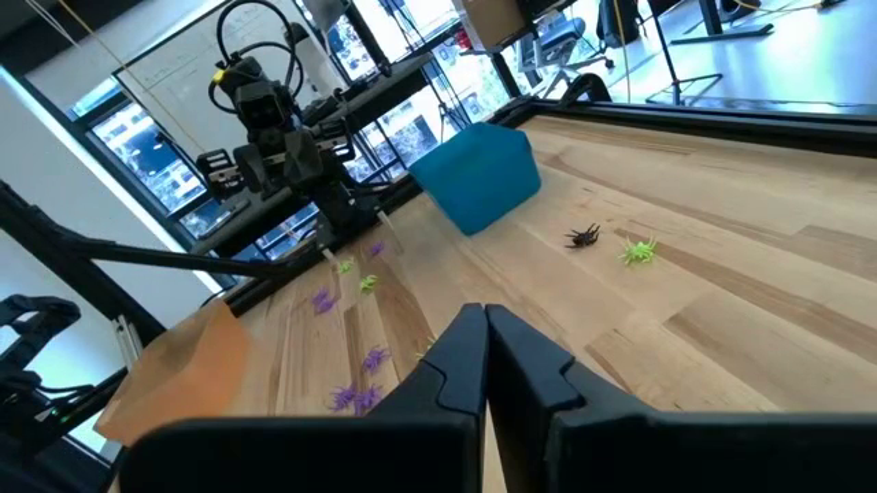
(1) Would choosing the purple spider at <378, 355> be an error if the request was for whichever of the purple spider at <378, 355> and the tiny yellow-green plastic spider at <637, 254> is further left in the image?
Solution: no
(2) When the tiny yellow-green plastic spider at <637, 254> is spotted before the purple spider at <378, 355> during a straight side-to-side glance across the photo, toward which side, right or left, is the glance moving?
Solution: left
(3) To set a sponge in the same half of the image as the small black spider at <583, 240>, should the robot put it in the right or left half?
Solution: right
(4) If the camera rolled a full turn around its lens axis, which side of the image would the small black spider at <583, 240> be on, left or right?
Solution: right
